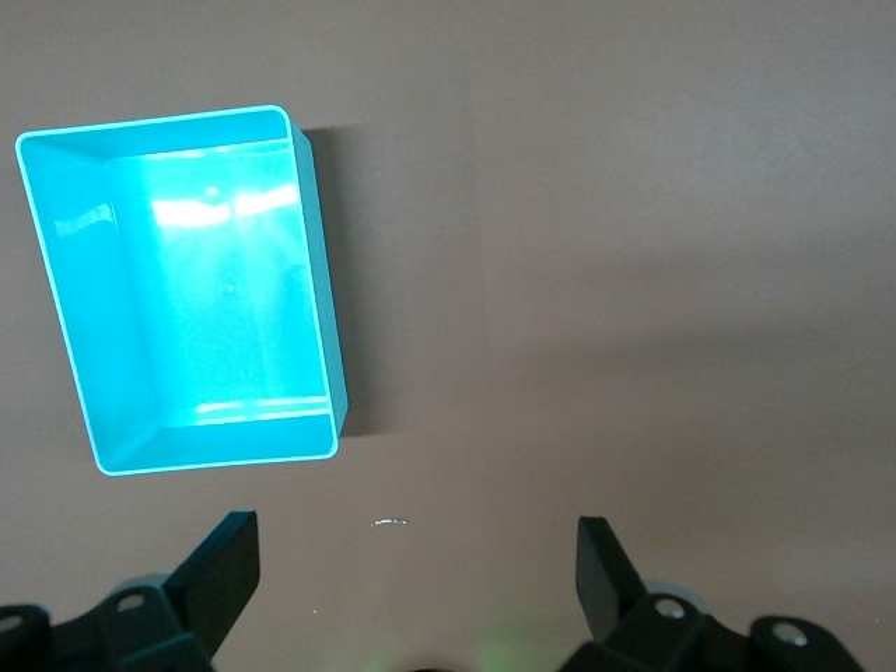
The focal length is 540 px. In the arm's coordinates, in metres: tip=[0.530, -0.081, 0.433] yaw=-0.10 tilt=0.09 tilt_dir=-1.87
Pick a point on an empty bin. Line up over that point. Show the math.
Empty bin: at (321, 289)
Where the gripper would land: (450, 329)
Gap right in the image: about -0.126 m
Gap up in the image: about 0.051 m
Image right, in the arm's axes = (cos(yaw), sin(yaw)) = (cos(-0.10), sin(-0.10)) = (0.995, -0.100)
Image up, in the arm's axes = (-sin(yaw), cos(yaw)) = (0.100, 0.995)
Move = gap right * image right + gap up * image up = -0.126 * (0.995, -0.100) + 0.051 * (0.100, 0.995) = (-0.120, 0.063) m
Goal = tip + move = (0.530, -0.081) + (-0.120, 0.063) = (0.410, -0.018) m
Length of the move = sqrt((-0.120)^2 + 0.063^2) = 0.136 m
Lined up before moving (within 0.02 m)? 0.136 >= 0.02, so no
